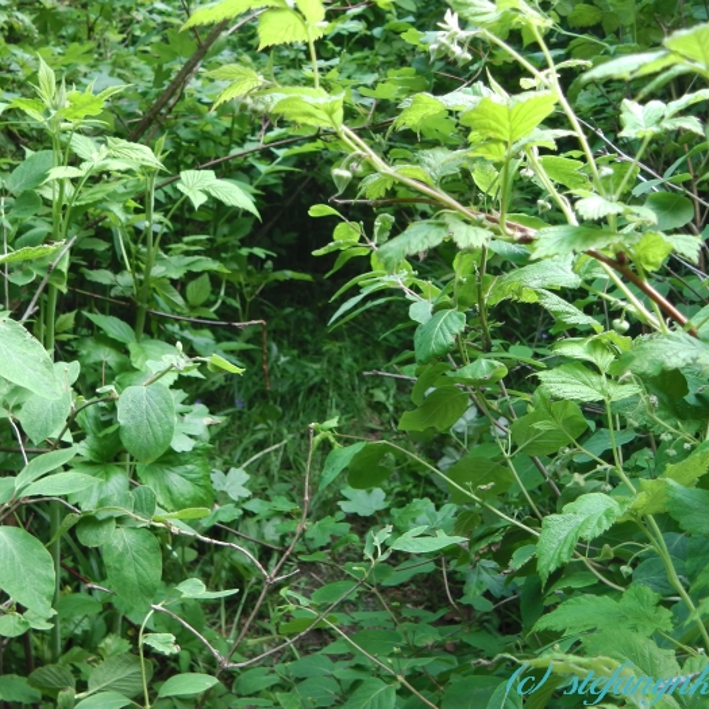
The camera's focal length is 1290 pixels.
What's the span of the green leaf @ [609, 613] along its longest direction in inches? -> 4.2
In three-dimensional space, how far apart are the green stem @ [147, 259] and the serrated leaf @ [584, 384] in inches? -> 24.3
Edge to edge, how wide is the dry stick @ [285, 554] in inches? -> 0.2
For my depth test, please say which of the green stem @ [147, 259] and the green leaf @ [609, 613] is the farther object. -> green stem
how far away is the dry stick @ [285, 554] from the camera in this shot
Use inches. -> 50.2
